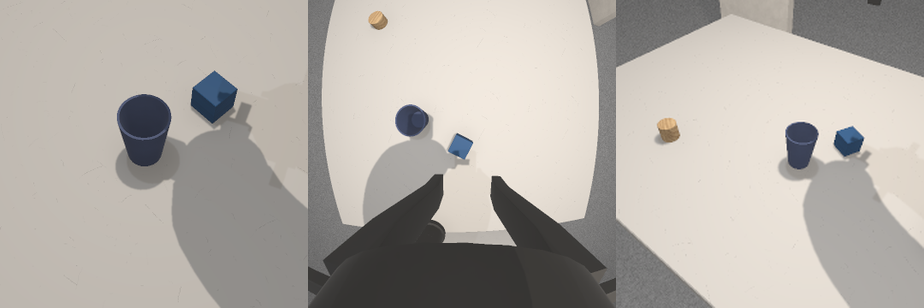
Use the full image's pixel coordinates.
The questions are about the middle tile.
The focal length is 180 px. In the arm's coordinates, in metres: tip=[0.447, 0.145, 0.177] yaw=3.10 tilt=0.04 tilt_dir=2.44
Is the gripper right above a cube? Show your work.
Cube: at (460, 146)
Going straight down, the gripper lands at: (465, 140)
Gap right in the image ≈ -0.009 m
Gap up in the image ≈ -0.014 m
Image right, in the arm's axes = (cos(yaw), sin(yaw)) = (cos(3.10), sin(3.10)) = (-0.999, 0.042)
Image up, in the arm's axes = (-sin(yaw), cos(yaw)) = (-0.042, -0.999)
Move = gap right × image right + gap up × image up = -0.009 × (-0.999, 0.042) + (-0.014) × (-0.042, -0.999) = (0.010, 0.014) m
Target = tip + move = (0.447, 0.145) + (0.010, 0.014) = (0.457, 0.159) m
Distance to move = √(0.010² + 0.014²) = 0.017 m
Lined up (within 0.02 m)? 0.017 < 0.02, so yes
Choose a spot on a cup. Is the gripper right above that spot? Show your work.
Cup: at (411, 120)
Going straight down, the gripper lands at: (465, 140)
Gap right in the image ≈ -0.133 m
Gap up in the image ≈ 0.043 m
Image right, in the arm's axes = (cos(yaw), sin(yaw)) = (cos(3.10), sin(3.10)) = (-0.999, 0.042)
Image up, in the arm's axes = (-sin(yaw), cos(yaw)) = (-0.042, -0.999)
Move = gap right × image right + gap up × image up = -0.133 × (-0.999, 0.042) + 0.043 × (-0.042, -0.999) = (0.131, -0.049) m
Target = tip + move = (0.447, 0.145) + (0.131, -0.049) = (0.578, 0.096) m
Distance to move = √(0.131² + (-0.049)²) = 0.140 m
Lined up (within 0.02 m)? 0.140 ≥ 0.02, so no
